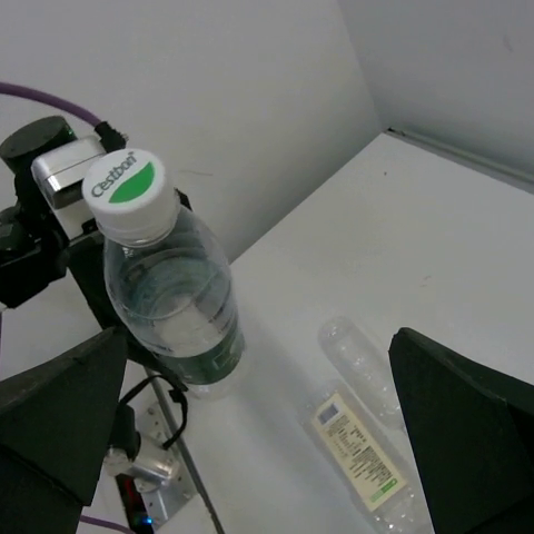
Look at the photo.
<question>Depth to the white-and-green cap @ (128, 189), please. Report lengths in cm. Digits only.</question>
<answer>16.3</answer>
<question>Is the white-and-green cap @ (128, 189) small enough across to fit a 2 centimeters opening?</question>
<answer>No.</answer>
